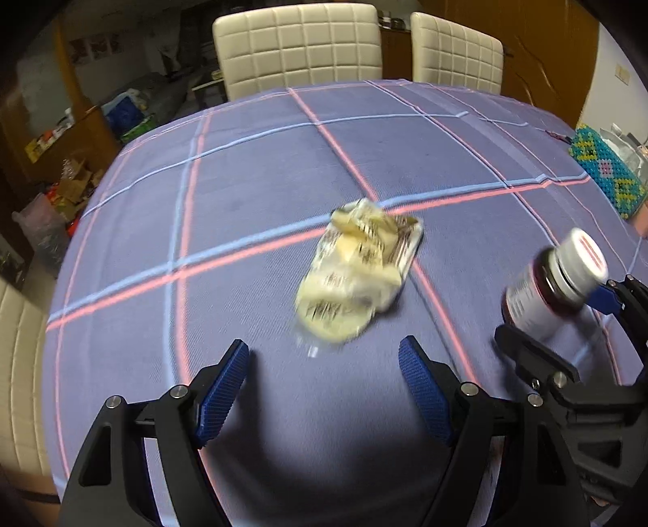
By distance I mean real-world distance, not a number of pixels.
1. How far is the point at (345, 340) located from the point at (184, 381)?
3.7 in.
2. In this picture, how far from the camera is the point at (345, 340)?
5.0 in.
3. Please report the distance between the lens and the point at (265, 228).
6.7 in.
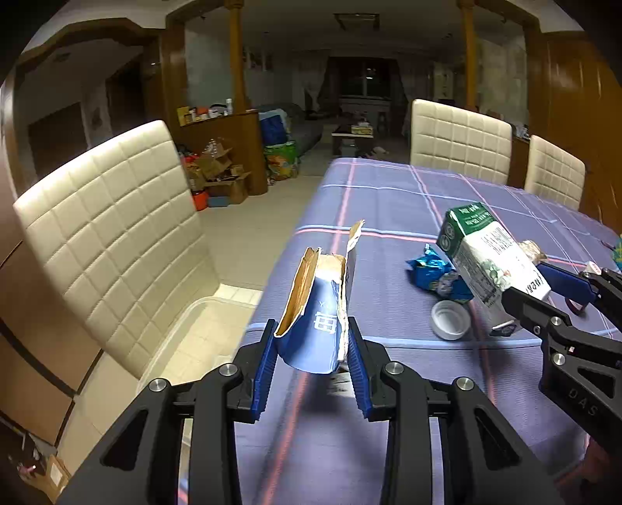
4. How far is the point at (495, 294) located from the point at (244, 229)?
73.3 in.
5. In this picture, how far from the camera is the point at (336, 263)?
5.3 in.
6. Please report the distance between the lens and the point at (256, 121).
76.5 in.
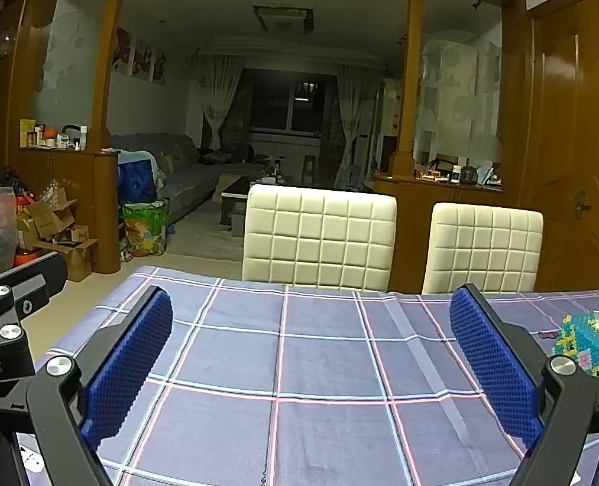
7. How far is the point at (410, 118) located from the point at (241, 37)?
143.0 in.
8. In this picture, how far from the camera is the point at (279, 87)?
183.9 in.
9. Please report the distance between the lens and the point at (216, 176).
195.6 in.
